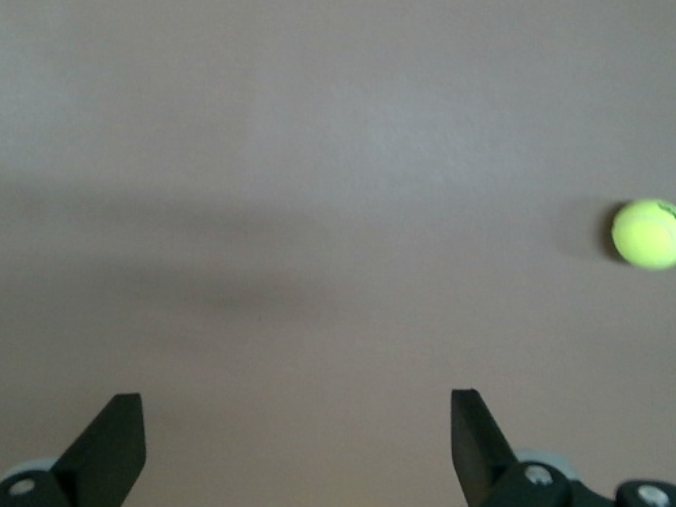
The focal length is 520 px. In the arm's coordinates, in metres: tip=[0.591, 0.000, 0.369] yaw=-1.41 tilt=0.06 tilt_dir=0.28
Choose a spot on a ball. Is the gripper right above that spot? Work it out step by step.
Ball: at (651, 232)
Going straight down, the gripper lands at: (321, 244)
Gap right in the image ≈ 0.311 m
Gap up in the image ≈ 0.014 m
Image right, in the arm's axes = (cos(yaw), sin(yaw)) = (cos(-1.41), sin(-1.41)) = (0.160, -0.987)
Image up, in the arm's axes = (-sin(yaw), cos(yaw)) = (0.987, 0.160)
Move = gap right × image right + gap up × image up = 0.311 × (0.160, -0.987) + 0.014 × (0.987, 0.160) = (0.064, -0.305) m
Goal = tip + move = (0.591, 0.000) + (0.064, -0.305) = (0.655, -0.305) m
Distance to move = √(0.064² + (-0.305)²) = 0.312 m
Lined up (within 0.02 m)? 0.312 ≥ 0.02, so no
